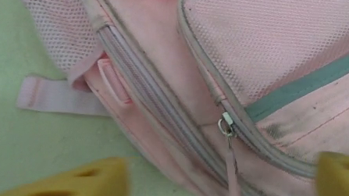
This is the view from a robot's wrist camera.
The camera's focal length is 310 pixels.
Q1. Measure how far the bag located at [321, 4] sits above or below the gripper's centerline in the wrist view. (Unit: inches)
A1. Up 0.7in.

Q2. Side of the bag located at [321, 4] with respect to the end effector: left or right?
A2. Right.

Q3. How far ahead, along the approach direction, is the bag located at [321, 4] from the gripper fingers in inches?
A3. Approx. 4.6in.

